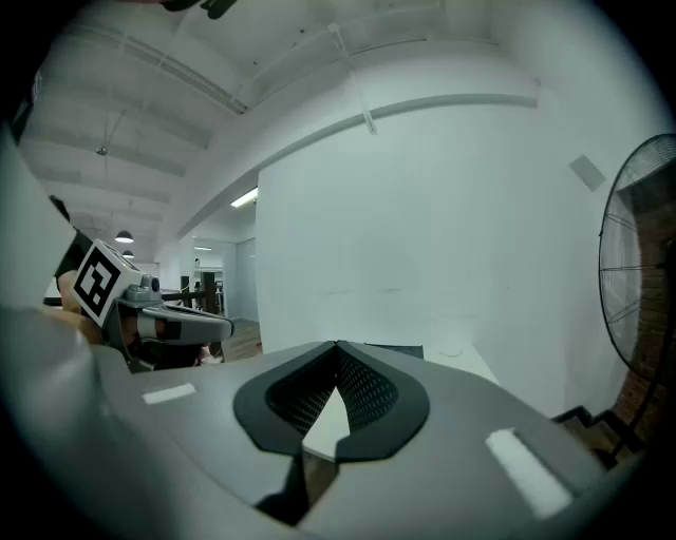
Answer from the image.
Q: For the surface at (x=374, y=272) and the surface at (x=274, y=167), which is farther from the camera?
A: The surface at (x=274, y=167).
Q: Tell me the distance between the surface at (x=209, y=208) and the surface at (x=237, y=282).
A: 347.8 cm.
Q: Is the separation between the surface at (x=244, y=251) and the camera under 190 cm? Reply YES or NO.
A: NO.
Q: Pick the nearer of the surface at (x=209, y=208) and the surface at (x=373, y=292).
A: The surface at (x=373, y=292).
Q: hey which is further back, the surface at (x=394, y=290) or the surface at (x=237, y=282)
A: The surface at (x=237, y=282).
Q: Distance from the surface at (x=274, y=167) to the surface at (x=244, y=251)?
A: 415.1 cm.
